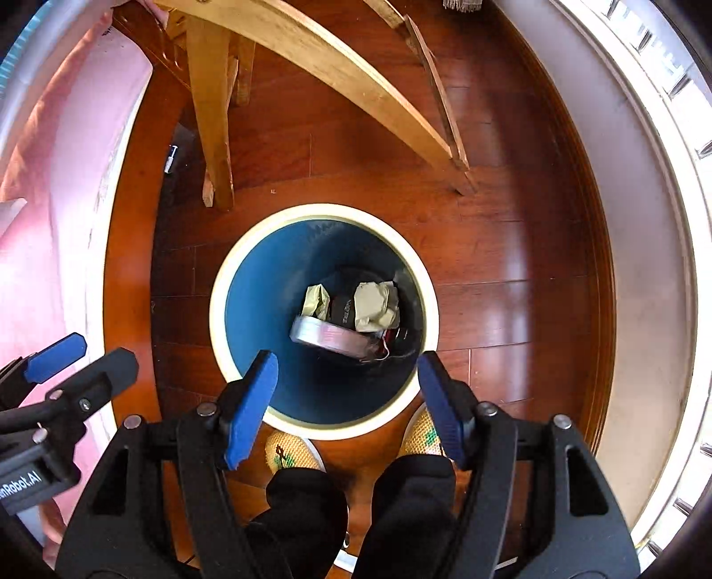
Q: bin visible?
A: Yes
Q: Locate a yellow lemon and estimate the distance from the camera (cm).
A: Not in this picture
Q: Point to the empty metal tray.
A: Can't see any empty metal tray
